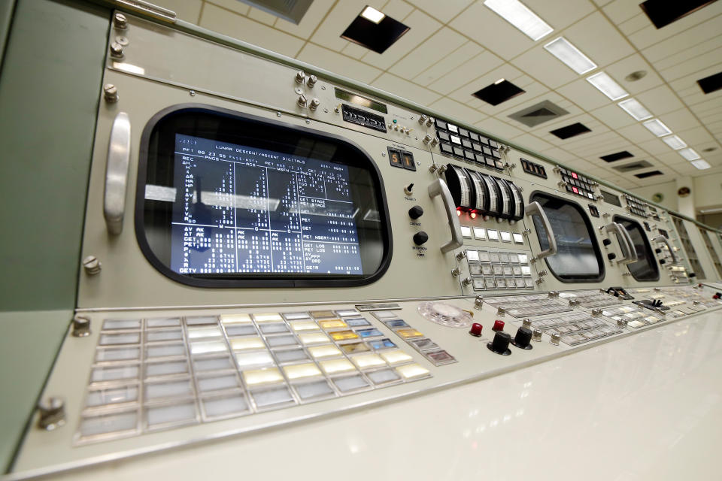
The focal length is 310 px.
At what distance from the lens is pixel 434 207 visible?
3.62ft

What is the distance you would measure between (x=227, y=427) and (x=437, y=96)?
5.24 meters

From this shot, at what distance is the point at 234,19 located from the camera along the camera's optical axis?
3.28 meters

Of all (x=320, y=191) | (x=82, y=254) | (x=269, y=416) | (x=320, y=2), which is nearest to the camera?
(x=269, y=416)

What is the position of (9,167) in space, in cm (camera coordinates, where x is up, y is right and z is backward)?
(12, -59, -52)

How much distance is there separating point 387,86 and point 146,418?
4.99m

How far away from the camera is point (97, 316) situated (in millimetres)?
528

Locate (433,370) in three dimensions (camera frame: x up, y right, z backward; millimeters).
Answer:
(-231, 129, -548)

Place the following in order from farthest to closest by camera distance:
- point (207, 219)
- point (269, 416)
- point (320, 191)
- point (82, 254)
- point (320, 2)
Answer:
point (320, 2) > point (320, 191) > point (207, 219) > point (82, 254) > point (269, 416)

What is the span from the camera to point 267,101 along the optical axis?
88cm

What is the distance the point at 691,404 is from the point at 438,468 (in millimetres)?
570

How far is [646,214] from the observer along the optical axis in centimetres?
267

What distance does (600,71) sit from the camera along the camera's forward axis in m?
4.07

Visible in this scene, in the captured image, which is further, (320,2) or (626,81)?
(626,81)

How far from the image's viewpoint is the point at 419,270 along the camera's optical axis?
975mm

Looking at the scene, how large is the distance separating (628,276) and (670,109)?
5063 millimetres

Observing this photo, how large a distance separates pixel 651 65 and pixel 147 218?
578 centimetres

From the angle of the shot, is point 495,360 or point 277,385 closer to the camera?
point 277,385

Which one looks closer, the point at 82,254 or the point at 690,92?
the point at 82,254

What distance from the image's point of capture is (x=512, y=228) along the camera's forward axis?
1.36m

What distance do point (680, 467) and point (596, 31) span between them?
4.51 meters

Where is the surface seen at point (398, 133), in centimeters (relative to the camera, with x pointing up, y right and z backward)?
(40, 14, -116)

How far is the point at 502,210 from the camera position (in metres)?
1.28
